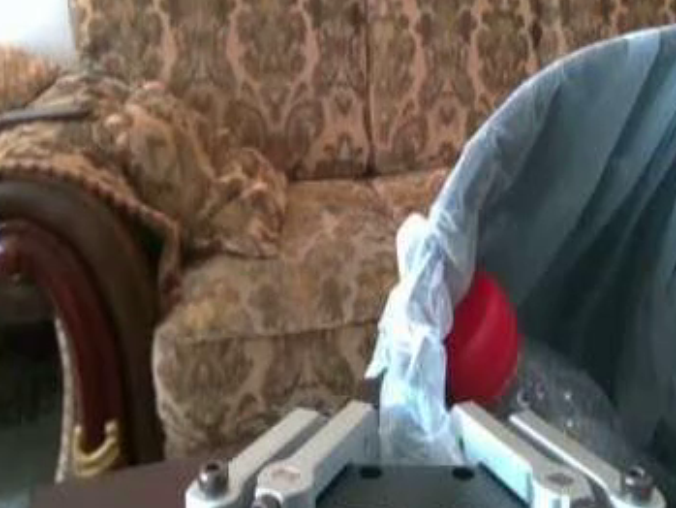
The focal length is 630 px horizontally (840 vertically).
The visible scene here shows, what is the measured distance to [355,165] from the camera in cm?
170.6

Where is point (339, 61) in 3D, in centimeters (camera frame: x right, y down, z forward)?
(0.7, -39.2, 167.6)

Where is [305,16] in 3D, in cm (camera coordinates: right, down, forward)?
(-8.5, -47.3, 164.0)

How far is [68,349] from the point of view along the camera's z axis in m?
1.136

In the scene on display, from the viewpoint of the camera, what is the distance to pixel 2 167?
1.068 meters

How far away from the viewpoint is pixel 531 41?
1.780 meters

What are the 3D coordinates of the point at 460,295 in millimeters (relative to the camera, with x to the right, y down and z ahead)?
(46, 11, 235)

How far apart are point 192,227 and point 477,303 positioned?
3.572ft

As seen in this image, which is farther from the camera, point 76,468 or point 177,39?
point 177,39

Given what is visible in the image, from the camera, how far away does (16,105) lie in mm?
1476

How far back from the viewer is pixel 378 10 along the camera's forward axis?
5.565 feet

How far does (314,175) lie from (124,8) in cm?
57.0

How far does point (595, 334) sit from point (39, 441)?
1565 millimetres

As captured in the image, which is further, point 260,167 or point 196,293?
point 260,167

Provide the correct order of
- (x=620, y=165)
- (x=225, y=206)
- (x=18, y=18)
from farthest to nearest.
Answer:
(x=18, y=18) > (x=225, y=206) > (x=620, y=165)

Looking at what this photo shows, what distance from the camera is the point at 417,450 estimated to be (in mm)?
197

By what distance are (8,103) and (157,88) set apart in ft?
1.098

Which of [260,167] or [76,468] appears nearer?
[76,468]

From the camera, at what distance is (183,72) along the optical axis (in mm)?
1595

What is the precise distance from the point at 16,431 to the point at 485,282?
1631 millimetres

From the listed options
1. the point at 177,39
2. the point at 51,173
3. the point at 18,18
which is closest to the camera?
the point at 51,173

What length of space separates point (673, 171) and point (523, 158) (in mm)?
70

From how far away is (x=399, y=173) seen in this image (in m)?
1.733
